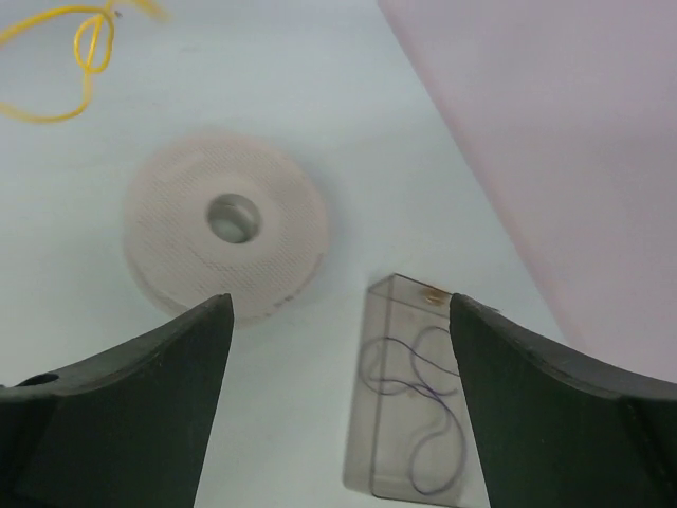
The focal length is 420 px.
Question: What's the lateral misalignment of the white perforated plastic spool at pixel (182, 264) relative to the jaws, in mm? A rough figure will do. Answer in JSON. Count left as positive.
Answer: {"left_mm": 142}

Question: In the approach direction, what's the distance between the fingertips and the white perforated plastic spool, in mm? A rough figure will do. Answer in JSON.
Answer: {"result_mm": 146}

